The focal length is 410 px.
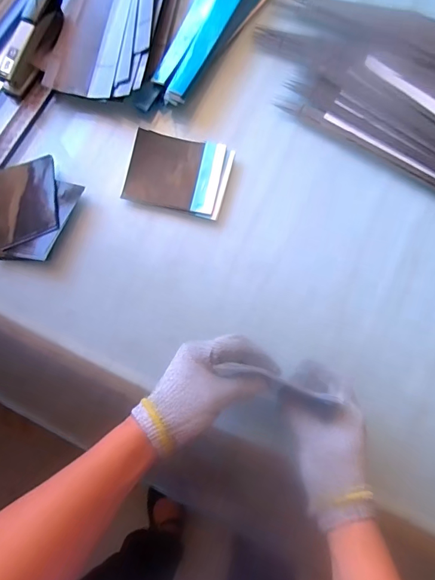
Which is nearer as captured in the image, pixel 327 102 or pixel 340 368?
pixel 340 368

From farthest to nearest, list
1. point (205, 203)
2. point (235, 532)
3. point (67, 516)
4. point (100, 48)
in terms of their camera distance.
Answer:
point (235, 532)
point (100, 48)
point (205, 203)
point (67, 516)

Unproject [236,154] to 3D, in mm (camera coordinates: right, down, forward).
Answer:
(27, -185, 563)

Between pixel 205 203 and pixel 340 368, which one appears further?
pixel 205 203

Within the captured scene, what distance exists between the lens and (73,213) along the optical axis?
54.1 centimetres

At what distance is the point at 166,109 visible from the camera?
1.941 ft

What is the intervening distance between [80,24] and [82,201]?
285 millimetres

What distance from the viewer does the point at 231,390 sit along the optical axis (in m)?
0.371

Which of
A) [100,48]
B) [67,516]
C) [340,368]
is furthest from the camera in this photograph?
[100,48]

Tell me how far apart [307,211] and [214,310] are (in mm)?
179

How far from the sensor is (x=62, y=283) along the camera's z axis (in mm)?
527

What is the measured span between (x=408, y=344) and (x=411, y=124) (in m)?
0.297

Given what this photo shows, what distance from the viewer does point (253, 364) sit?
14.98 inches

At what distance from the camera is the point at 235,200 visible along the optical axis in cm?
54.9

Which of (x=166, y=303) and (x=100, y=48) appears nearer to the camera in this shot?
(x=166, y=303)

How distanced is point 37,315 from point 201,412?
0.276m

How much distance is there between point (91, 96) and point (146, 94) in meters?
0.075

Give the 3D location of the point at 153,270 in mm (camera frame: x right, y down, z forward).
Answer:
(-83, -25, 533)

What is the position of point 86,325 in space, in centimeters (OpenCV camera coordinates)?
(-16.5, 4.5, 51.7)

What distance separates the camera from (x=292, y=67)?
59.7 cm

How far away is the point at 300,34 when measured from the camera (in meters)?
0.608

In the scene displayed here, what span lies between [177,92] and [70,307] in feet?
1.056

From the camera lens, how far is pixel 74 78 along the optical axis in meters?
0.582
